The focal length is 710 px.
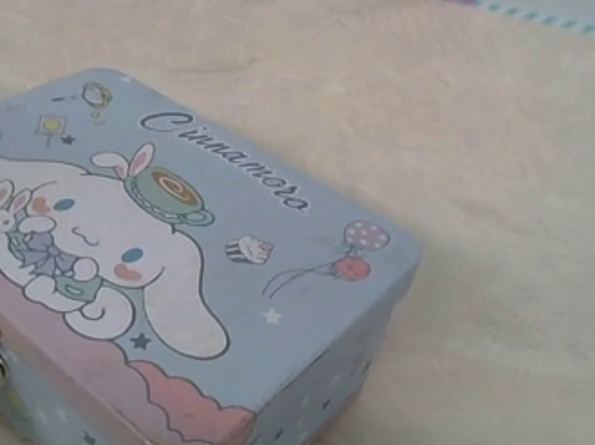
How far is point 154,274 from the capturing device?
0.223 m

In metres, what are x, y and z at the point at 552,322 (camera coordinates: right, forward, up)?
(0.112, 0.334, -0.045)

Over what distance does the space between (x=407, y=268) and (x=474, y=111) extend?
8.17 inches

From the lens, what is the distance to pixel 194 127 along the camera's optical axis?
294mm

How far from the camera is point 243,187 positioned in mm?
267

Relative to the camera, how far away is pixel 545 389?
311 millimetres

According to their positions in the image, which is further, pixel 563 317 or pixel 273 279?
pixel 563 317

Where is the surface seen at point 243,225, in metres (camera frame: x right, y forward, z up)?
(-0.019, 0.250, -0.001)

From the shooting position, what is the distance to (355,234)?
25.8cm

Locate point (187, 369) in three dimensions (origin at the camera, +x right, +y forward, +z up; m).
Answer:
(-0.031, 0.198, -0.042)

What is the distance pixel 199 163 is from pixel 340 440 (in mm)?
123

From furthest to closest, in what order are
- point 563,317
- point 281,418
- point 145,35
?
point 145,35 → point 563,317 → point 281,418

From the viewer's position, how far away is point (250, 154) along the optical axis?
0.936 feet

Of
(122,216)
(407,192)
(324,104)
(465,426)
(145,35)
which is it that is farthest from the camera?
(145,35)

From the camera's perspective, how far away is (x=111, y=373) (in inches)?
7.55

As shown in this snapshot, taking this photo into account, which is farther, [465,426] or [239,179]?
[465,426]

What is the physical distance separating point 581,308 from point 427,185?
9.5cm

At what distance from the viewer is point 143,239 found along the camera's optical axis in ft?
0.769

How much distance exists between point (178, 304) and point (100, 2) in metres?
0.348

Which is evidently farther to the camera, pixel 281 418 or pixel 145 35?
pixel 145 35

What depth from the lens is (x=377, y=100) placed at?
43.3 centimetres

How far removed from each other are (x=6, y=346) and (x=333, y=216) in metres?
0.123

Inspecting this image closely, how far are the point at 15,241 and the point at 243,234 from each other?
0.077 meters
